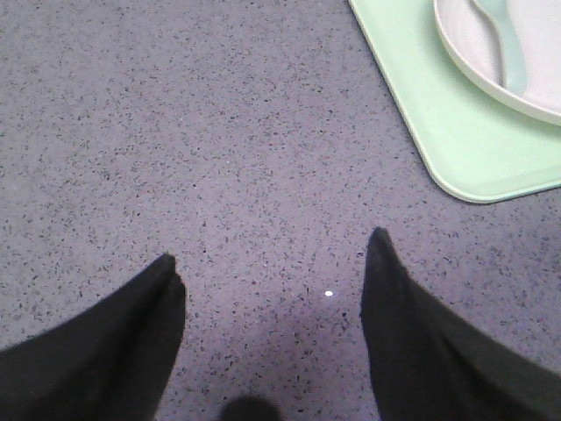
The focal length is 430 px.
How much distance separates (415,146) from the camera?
1.032ft

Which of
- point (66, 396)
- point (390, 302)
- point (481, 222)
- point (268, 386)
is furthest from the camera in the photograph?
point (481, 222)

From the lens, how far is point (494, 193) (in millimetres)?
298

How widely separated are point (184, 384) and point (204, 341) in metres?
0.025

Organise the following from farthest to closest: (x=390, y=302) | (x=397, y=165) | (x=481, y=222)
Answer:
(x=397, y=165) → (x=481, y=222) → (x=390, y=302)

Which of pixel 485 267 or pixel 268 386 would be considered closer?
pixel 268 386

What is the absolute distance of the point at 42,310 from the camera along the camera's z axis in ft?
0.892

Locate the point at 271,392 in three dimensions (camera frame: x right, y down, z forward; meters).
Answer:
(-0.006, 0.114, 0.244)

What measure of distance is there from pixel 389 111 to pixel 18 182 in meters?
0.285

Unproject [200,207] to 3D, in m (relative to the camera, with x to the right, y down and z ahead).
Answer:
(-0.057, 0.012, 0.304)

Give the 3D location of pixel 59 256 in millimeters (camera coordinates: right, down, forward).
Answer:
(-148, 44, 289)

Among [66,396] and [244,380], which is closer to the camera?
[66,396]

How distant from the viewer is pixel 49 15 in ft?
1.337

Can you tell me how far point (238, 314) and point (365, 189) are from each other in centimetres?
12.4

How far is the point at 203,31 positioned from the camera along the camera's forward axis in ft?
1.281

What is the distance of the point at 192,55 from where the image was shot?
1.234 feet

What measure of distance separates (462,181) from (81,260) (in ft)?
0.874

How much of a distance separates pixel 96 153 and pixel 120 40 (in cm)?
12.1

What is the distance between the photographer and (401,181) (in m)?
0.310

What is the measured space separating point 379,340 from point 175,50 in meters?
0.339

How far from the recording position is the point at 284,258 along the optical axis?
284 mm

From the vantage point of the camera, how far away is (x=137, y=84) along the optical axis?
14.25 inches

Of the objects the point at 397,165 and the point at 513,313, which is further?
the point at 397,165
